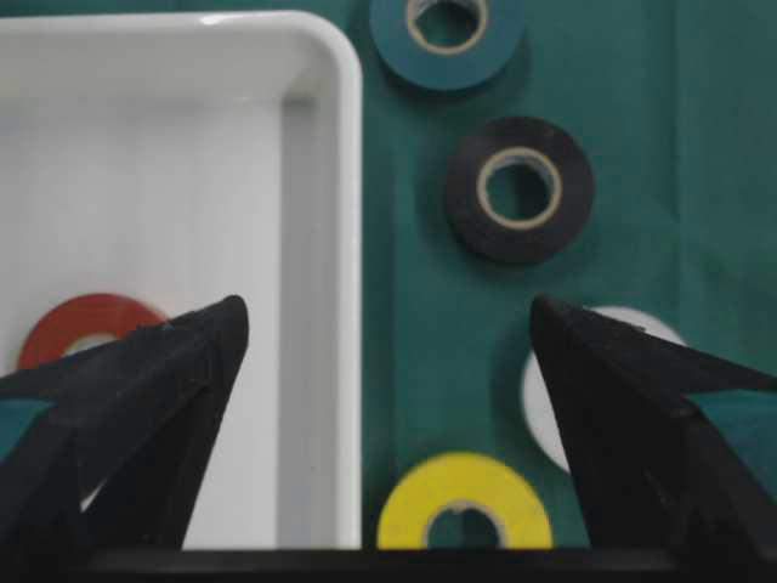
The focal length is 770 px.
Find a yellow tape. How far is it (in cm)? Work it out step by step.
Position in the image: (454, 480)
Endpoints: (387, 501), (539, 501)
Apparent size = 539 - 387 = 152 px
Physical size ≈ 6.6 cm
Depth = focal length * physical size / apparent size = 770 * 6.6 / 152 = 33.4 cm
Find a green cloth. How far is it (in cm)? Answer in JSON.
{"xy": [662, 85], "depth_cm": 37.2}
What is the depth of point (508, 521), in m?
0.333
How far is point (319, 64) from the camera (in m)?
0.352
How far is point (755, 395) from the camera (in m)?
0.102
